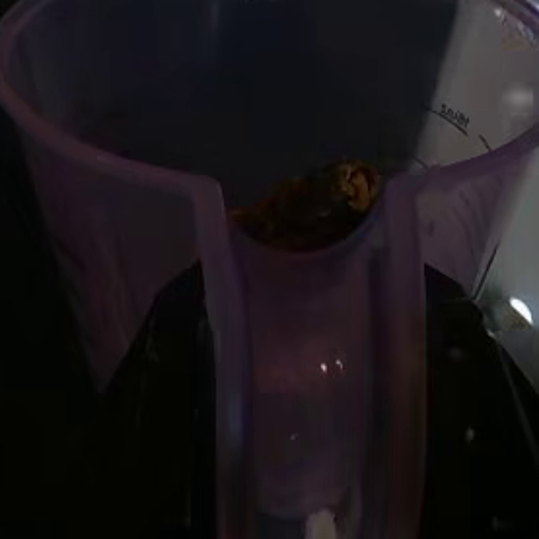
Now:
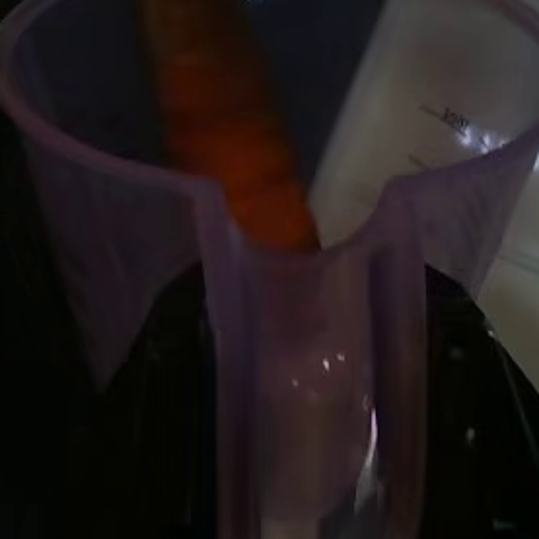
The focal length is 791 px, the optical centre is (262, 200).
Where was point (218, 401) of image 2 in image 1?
on the gripper
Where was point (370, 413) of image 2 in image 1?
moved
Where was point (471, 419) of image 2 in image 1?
on the gripper
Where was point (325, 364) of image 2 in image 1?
moved
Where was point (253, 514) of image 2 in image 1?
on the gripper
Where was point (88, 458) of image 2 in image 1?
on the gripper
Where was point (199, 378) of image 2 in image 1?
on the gripper
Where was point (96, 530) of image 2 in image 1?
on the gripper
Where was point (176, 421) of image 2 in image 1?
on the gripper
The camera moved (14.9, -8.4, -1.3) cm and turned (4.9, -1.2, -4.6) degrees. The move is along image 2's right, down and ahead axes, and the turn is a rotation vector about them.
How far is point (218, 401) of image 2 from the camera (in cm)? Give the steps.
Match in image 1: it moves with the camera, so can't triangulate
Depth ≈ 7.8 cm
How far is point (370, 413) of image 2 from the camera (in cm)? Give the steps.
Match in image 1: it moved, so can't triangulate
Depth ≈ 8.6 cm
